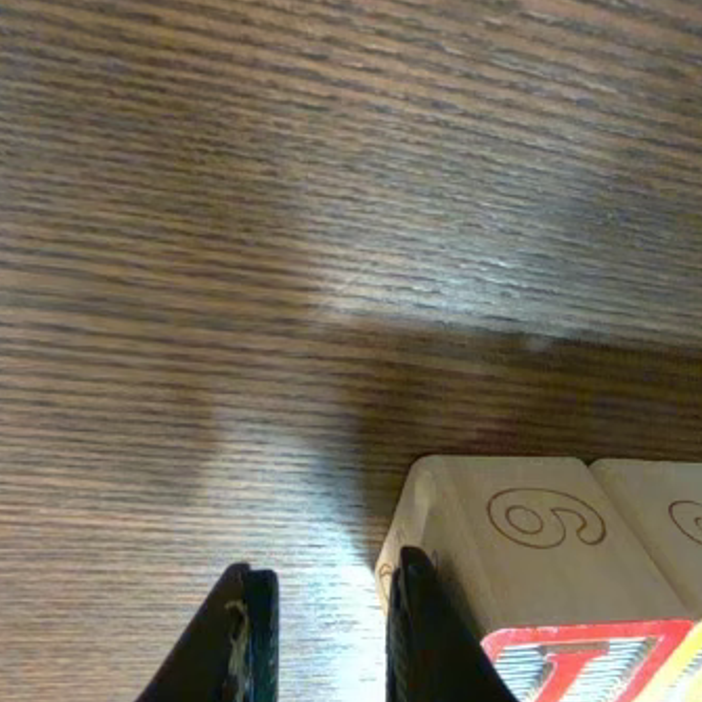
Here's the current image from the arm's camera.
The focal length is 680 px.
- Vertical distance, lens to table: 7.5 cm
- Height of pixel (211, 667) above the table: 3.6 cm
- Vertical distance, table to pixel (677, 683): 3.0 cm
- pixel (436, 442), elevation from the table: 0.0 cm
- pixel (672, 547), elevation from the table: 1.8 cm
